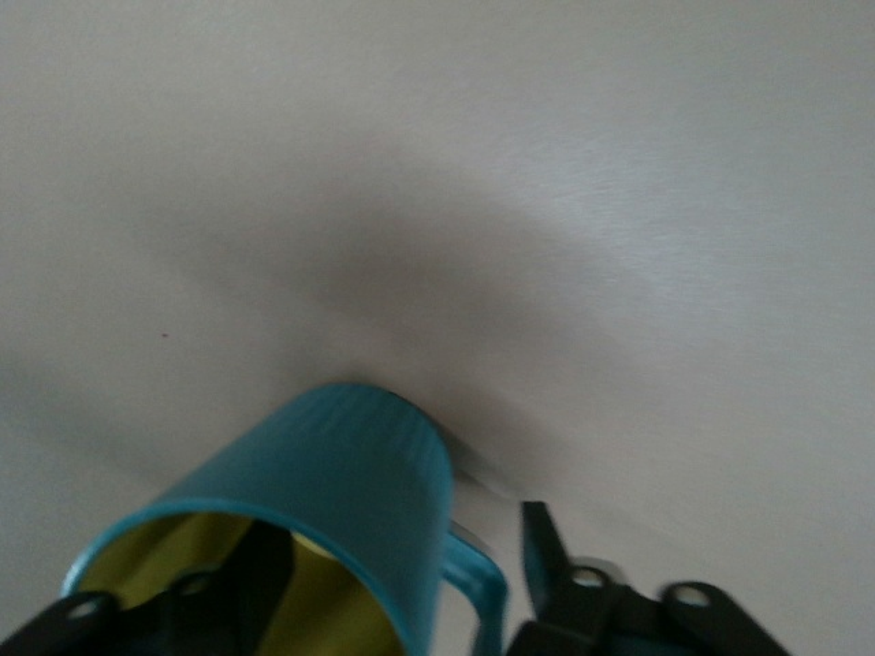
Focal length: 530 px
### what's the side-to-side gap from the fingers to the cup near 343,472
Give it in cm. Leave out the unit. Positive means right.
-1.4

### How big a vertical shift, in the gripper's own frame, aims the gripper at the cup near 343,472, in cm? Leave out the unit. Count up as positive.
+2.8

